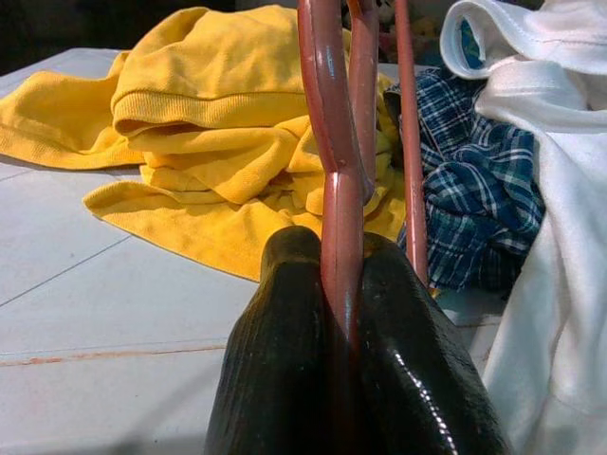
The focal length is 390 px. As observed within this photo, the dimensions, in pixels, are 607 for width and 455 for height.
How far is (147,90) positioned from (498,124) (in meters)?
0.189

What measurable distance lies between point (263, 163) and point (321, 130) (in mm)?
150

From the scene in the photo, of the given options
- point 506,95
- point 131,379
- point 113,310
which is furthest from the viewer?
point 506,95

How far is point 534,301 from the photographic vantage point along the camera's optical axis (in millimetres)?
150

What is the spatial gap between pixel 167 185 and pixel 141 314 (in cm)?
9.1

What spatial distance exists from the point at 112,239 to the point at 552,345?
0.697ft

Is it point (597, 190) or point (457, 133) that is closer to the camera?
point (597, 190)

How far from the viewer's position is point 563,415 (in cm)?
14.5

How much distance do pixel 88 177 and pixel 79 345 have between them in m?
0.148

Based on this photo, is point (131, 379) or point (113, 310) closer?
point (131, 379)

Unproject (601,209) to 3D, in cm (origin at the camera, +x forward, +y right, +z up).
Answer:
(15.1, 11.9, 0.7)

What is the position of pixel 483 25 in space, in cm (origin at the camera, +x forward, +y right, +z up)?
(22.2, 10.5, 12.0)

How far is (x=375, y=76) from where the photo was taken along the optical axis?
0.355ft

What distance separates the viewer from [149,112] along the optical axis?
0.211m

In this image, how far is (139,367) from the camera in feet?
0.463

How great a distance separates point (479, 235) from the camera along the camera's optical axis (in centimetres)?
16.0

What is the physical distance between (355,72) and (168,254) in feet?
0.455

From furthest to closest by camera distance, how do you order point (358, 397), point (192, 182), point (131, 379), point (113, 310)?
point (192, 182)
point (113, 310)
point (131, 379)
point (358, 397)

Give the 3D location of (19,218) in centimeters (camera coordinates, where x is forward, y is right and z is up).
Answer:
(21.2, -16.0, 0.5)

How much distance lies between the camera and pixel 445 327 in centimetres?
6.2

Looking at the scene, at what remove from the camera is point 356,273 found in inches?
2.81

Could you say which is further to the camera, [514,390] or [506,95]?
[506,95]

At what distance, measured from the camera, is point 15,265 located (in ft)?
0.591
